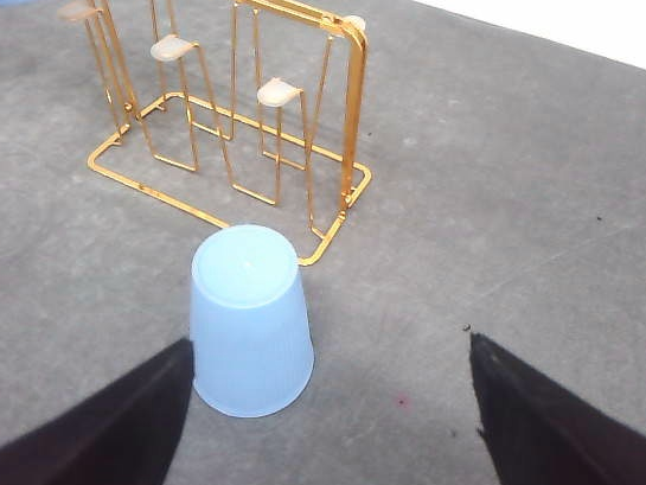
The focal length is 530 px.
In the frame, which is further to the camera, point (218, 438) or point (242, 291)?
point (218, 438)

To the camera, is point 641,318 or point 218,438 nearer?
point 218,438

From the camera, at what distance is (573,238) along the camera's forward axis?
45.7 cm

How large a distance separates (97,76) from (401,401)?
0.447 m

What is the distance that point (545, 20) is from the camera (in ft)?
2.145

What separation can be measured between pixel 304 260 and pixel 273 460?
15.2cm

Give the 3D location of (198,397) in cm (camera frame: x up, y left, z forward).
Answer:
(-10.0, 8.0, 35.1)

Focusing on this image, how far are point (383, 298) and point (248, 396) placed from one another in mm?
131

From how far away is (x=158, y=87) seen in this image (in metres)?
0.556

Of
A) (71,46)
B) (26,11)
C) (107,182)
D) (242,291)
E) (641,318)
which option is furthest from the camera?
(26,11)

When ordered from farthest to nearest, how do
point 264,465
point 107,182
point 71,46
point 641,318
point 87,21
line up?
point 71,46 > point 107,182 > point 641,318 > point 87,21 > point 264,465

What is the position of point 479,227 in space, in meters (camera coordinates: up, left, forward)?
(0.013, -0.135, 0.460)

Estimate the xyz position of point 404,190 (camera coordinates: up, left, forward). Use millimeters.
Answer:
(47, -74, 482)

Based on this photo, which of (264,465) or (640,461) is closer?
(640,461)

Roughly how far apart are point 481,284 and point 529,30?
414 millimetres

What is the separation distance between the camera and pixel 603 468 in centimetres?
7.4

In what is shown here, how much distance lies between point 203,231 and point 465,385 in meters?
0.232

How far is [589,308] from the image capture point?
0.413m

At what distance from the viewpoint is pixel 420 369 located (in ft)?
1.223

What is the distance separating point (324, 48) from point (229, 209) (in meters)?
0.272

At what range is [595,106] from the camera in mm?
583

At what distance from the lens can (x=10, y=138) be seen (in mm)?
493

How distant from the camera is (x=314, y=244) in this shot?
17.18 inches
